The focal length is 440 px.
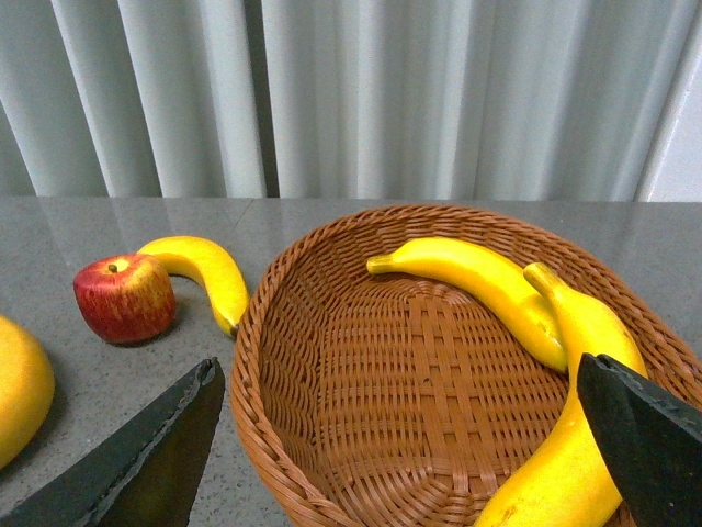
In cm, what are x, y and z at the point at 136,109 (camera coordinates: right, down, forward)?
(-30.0, -22.3, 60.5)

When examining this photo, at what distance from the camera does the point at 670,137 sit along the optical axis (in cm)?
56.9

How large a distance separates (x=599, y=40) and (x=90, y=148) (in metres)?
0.707

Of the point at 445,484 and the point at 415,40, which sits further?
the point at 415,40

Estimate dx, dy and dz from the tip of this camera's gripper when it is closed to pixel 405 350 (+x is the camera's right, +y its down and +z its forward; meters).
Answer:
(0.032, 0.038, 0.222)

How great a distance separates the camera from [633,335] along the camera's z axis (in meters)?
0.265

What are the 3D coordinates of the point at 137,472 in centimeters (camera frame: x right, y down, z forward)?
(-3.2, 3.1, 6.6)

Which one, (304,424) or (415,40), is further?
(415,40)

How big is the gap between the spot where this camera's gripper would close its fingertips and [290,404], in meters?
0.173

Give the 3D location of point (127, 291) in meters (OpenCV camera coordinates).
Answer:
(-0.165, 0.017, 0.320)

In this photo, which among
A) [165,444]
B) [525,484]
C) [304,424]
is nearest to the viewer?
[165,444]

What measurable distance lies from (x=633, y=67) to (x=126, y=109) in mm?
672

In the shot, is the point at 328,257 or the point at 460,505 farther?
the point at 328,257

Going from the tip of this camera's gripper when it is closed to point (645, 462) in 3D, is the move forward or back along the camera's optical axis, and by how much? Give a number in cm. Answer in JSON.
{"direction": "back", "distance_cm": 2.0}

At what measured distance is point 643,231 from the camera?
53.5 centimetres

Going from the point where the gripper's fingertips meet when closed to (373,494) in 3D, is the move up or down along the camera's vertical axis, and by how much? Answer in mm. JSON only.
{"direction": "down", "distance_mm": 94}

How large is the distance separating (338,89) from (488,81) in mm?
200

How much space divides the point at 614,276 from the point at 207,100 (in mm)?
547

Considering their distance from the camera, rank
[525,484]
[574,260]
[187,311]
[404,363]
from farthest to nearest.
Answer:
[187,311]
[574,260]
[404,363]
[525,484]

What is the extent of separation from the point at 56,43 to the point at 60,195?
8.30 inches

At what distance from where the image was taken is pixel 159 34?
539 mm

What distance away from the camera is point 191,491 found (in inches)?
3.34

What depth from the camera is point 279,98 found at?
0.569m

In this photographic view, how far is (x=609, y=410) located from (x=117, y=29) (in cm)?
67.0

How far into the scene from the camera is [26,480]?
24.6 centimetres

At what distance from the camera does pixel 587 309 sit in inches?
10.41

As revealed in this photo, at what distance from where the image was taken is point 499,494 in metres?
0.191
